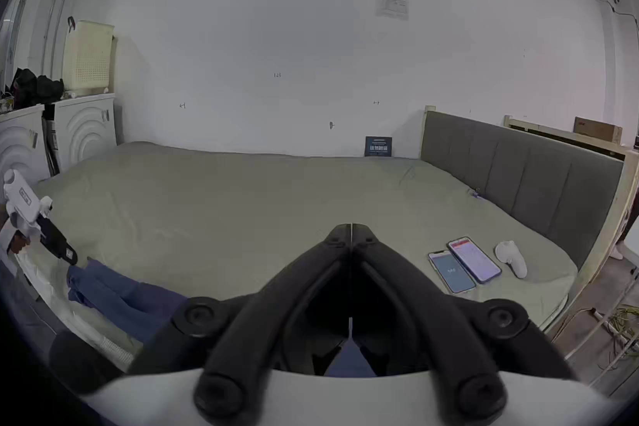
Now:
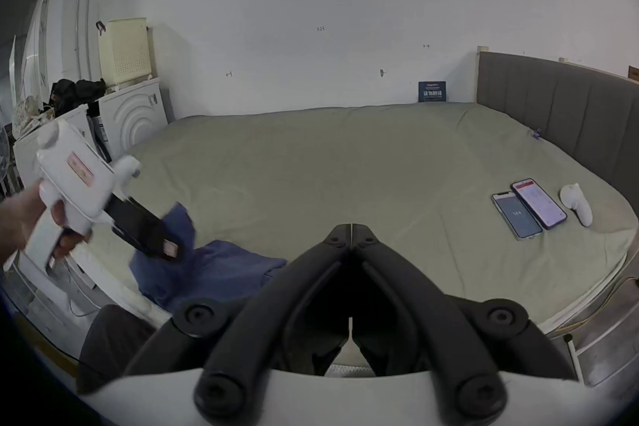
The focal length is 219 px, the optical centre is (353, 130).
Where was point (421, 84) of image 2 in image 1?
[368, 138]
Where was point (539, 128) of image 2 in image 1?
[478, 187]
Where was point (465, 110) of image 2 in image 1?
[409, 166]
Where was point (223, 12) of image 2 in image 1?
[187, 41]
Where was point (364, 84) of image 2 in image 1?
[313, 135]
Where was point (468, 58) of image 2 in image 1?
[415, 116]
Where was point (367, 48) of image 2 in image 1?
[320, 100]
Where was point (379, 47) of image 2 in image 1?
[331, 100]
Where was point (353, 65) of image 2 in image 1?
[304, 115]
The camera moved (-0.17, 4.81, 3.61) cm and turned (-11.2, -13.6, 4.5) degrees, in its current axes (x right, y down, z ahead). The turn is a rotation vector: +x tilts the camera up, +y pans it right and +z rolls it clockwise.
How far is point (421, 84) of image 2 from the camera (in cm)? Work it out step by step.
Same point in image 1: (368, 138)
Lens distortion: small
Corrected for the turn = (368, 138) rotated by (11.2, 13.6, -4.5) degrees = (422, 91)
Parallax in y = 91 - 84 = 7 px, too small to triangulate
Depth by eye ≈ 127.1 cm
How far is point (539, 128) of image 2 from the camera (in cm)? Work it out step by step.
Same point in image 1: (478, 187)
Lens distortion: too large to triangulate
Depth by eye ≈ 62.4 cm
